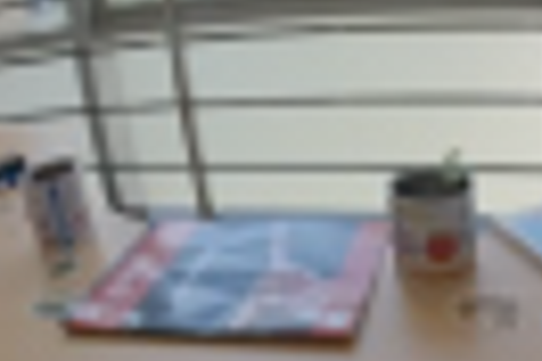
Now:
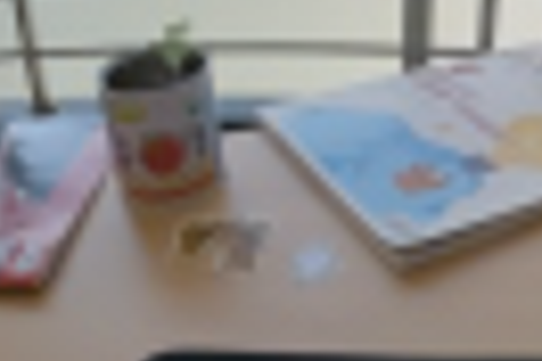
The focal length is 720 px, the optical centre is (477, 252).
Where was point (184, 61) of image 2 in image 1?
[458, 180]
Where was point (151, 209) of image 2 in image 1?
[428, 286]
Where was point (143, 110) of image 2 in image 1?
[429, 214]
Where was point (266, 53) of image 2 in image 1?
hidden
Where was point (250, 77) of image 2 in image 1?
hidden
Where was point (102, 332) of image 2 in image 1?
out of view
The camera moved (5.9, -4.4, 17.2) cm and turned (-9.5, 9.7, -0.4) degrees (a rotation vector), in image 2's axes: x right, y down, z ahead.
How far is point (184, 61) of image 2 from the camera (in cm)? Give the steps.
Match in image 1: (458, 180)
Lens distortion: too large to triangulate
Depth ~ 40.3 cm
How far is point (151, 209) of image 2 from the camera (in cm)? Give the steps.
Match in image 1: (428, 286)
Lens distortion: too large to triangulate
Depth ~ 42.5 cm
